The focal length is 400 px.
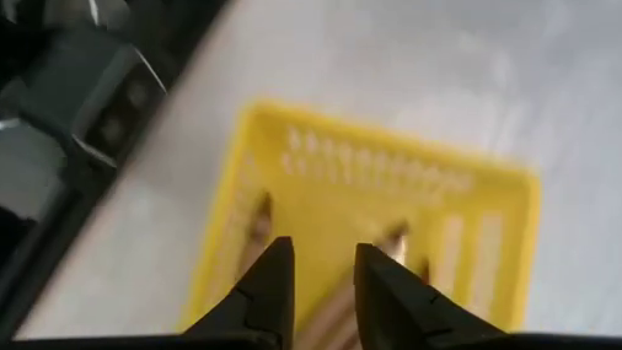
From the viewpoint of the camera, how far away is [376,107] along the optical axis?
0.211 m

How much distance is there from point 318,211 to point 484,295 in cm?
7.9

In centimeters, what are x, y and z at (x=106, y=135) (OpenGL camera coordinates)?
(-8.1, 1.6, -15.5)

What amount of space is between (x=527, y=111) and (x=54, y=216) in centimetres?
24.5

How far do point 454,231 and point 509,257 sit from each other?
3.7 cm

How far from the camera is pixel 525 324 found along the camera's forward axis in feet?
0.656

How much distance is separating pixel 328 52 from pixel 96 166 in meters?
0.128

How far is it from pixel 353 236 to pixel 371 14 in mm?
120

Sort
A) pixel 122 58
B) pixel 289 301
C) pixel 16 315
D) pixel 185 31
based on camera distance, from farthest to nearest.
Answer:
1. pixel 185 31
2. pixel 16 315
3. pixel 122 58
4. pixel 289 301

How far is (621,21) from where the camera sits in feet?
0.782

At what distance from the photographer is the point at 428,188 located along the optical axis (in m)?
0.182

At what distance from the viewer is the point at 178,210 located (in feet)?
0.618

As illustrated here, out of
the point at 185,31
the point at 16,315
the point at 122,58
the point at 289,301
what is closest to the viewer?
the point at 289,301

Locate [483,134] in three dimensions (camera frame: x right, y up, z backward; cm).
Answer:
(9.1, 2.1, -21.6)

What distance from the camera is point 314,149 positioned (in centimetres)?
16.9

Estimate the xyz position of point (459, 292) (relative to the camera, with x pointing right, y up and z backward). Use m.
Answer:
(0.063, -0.051, -0.171)

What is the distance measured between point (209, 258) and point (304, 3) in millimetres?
149

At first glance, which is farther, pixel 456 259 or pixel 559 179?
pixel 559 179

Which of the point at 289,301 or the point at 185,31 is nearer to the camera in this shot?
the point at 289,301

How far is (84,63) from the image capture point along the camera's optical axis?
142mm

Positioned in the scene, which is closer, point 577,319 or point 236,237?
point 236,237

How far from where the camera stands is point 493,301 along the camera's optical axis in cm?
15.1

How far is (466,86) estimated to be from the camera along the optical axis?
0.720ft
